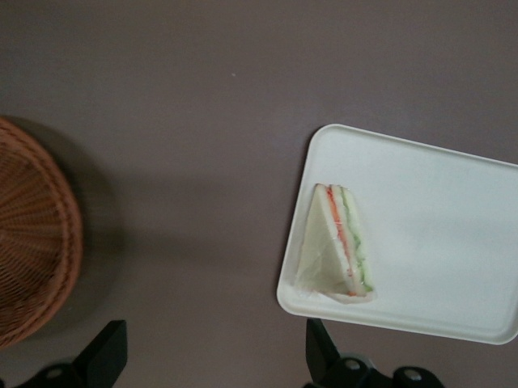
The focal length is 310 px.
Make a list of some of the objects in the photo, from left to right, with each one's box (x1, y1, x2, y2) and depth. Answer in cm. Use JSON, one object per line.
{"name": "brown wicker basket", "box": [0, 117, 83, 348], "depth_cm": 38.7}
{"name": "white rectangular tray", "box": [278, 124, 518, 344], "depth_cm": 44.1}

